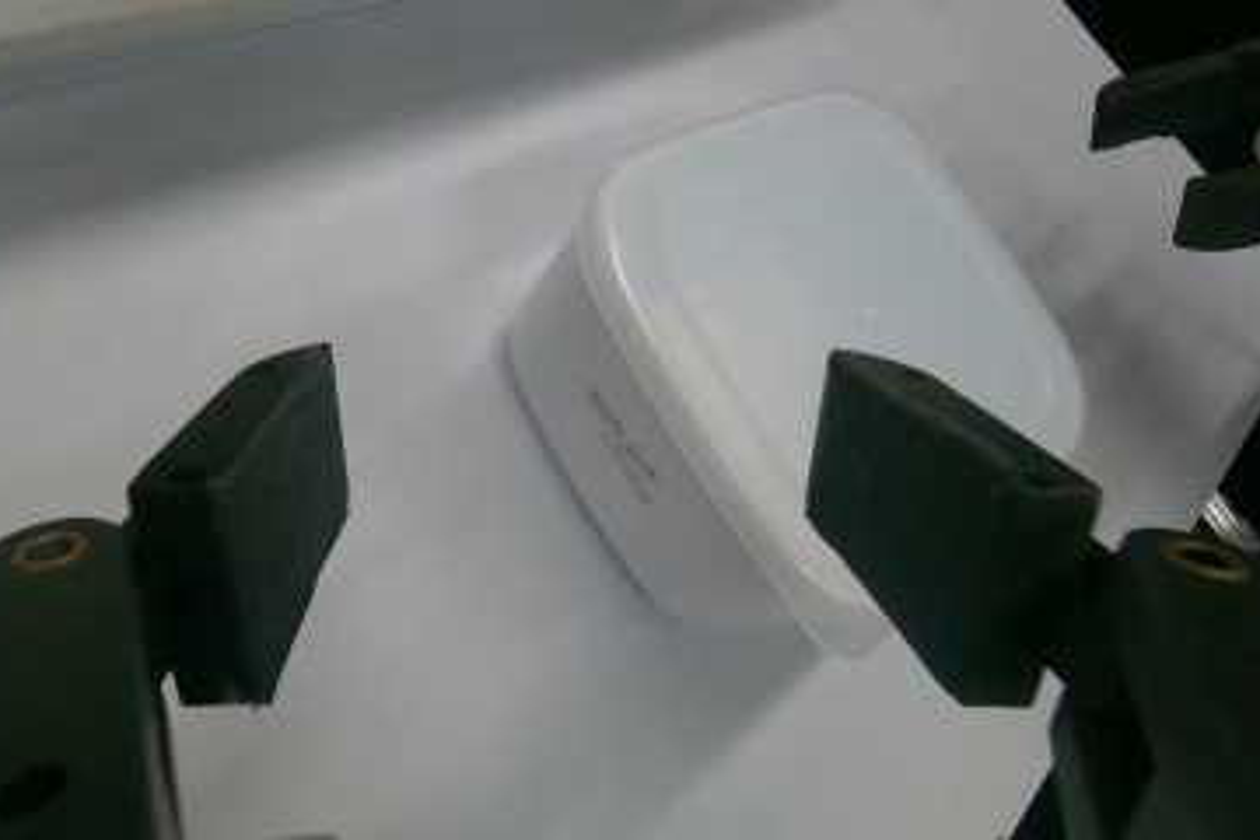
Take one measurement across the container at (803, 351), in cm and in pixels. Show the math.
Real span ≈ 13.1 cm
Edges: (596, 516), (984, 228)
Apparent span = √((984 - 596)² + (516 - 228)²) = 483 px
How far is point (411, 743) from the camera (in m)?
0.163
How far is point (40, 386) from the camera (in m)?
0.160
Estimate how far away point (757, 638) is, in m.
0.207
